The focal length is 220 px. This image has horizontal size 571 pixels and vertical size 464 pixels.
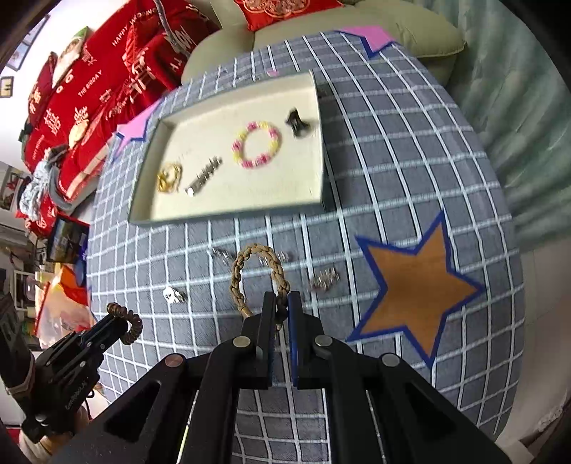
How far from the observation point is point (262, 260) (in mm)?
236

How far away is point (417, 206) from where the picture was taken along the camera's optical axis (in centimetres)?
19.6

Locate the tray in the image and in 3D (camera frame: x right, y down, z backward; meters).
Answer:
(228, 214), at (-0.056, -0.032, -0.234)

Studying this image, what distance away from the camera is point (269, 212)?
224mm

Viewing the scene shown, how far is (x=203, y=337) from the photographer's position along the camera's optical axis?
242 mm

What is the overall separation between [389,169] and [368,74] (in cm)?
18.5

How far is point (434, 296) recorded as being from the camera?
17.4 centimetres

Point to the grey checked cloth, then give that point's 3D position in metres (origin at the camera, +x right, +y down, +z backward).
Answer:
[392,161], at (0.127, -0.094, -0.212)

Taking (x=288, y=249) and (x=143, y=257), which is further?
(x=143, y=257)

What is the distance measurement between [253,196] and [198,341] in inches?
7.51

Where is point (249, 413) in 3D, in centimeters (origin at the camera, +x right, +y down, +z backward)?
(-3.6, 20.4, -20.5)

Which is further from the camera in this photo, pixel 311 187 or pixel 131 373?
pixel 131 373

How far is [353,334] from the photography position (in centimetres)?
19.3

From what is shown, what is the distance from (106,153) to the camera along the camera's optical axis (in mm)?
883

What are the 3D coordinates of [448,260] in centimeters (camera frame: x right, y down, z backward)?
(17.1, 1.7, -17.6)

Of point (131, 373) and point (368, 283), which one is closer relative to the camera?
point (368, 283)

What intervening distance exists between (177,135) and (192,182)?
139 millimetres

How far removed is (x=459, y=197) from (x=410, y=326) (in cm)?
15.1

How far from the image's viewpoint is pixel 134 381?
0.884ft
